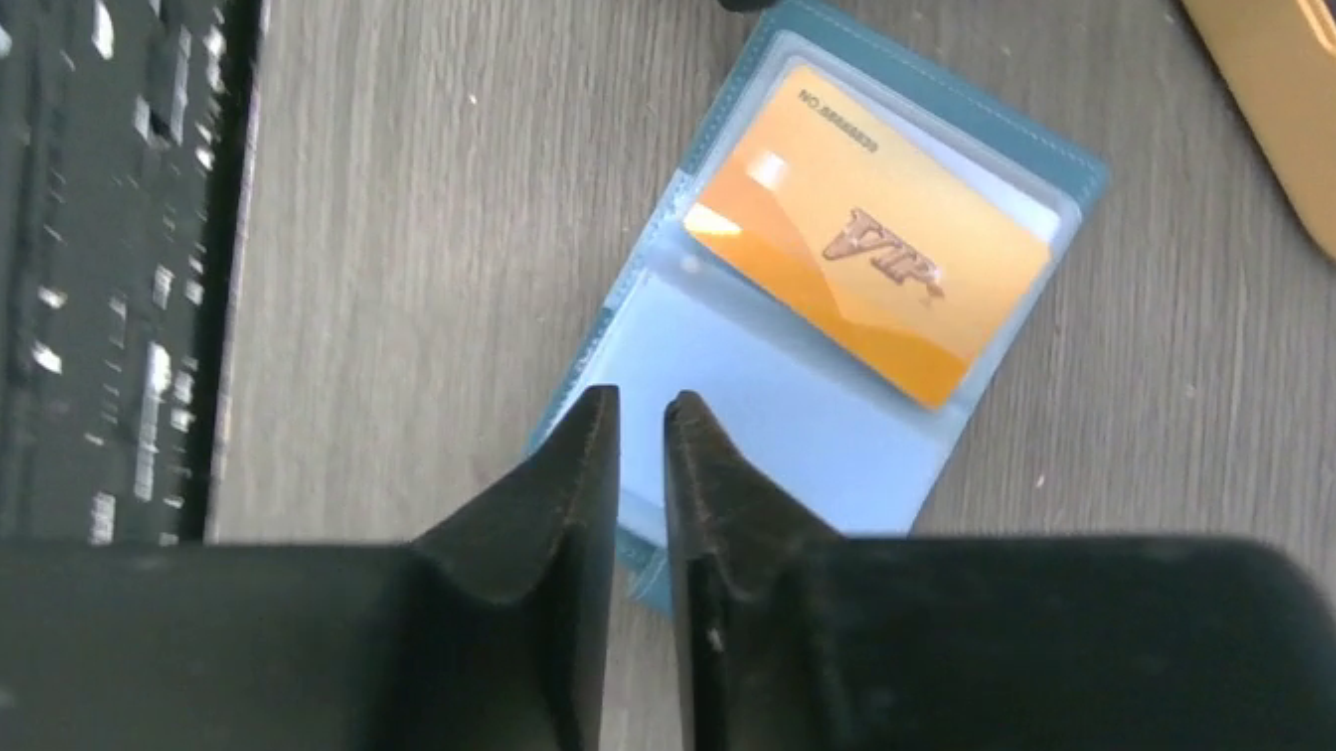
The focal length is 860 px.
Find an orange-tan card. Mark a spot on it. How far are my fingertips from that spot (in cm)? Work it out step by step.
Where the fingertips would meet: at (636, 409), depth ≈ 14.9 cm
Orange-tan card: at (835, 215), depth ≈ 22.6 cm
Ahead = object depth − fingertip depth = 22.6 − 14.9 = 7.7 cm
Right of the fingertips ≈ 5.1 cm
Down from the fingertips ≈ -4.1 cm
Distance = √(ahead² + right² + down²) = √(7.7² + 5.1² + (-4.1)²) = 10.1 cm
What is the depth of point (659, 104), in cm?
23.5
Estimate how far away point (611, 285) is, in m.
0.23
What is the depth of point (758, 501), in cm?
9.3
